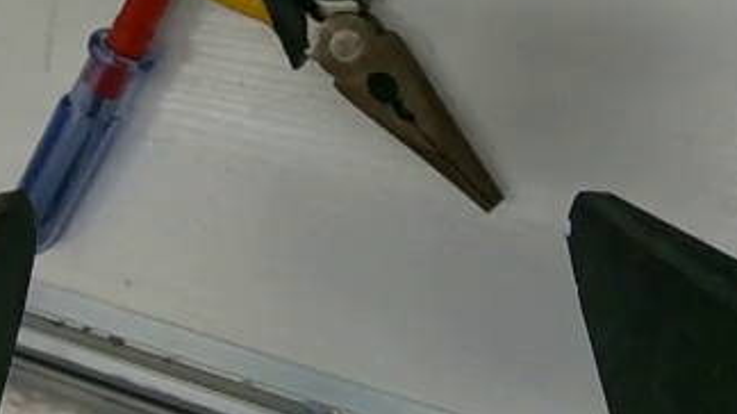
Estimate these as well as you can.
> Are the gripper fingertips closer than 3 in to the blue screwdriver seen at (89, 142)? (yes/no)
no
